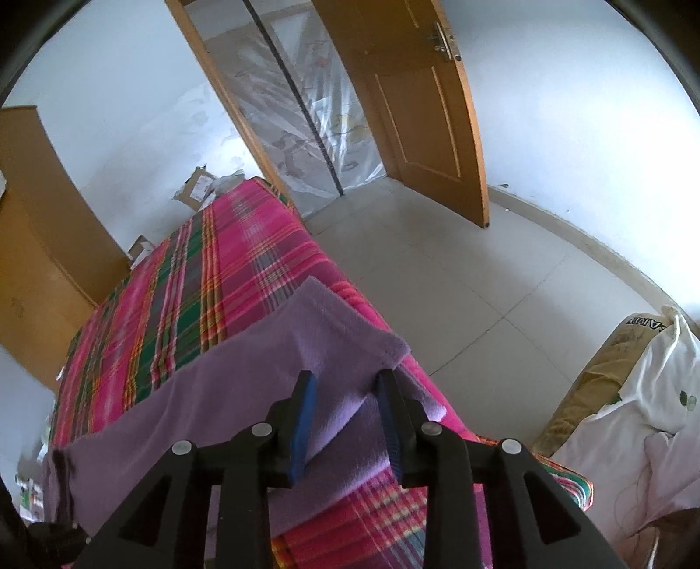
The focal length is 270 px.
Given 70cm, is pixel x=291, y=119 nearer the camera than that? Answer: Nope.
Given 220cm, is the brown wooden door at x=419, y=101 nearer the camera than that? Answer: Yep.
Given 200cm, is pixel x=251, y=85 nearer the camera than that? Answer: Yep.
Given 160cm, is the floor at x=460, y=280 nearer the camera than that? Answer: Yep.
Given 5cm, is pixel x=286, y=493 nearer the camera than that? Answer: Nope.
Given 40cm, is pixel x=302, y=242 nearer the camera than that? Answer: Yep.
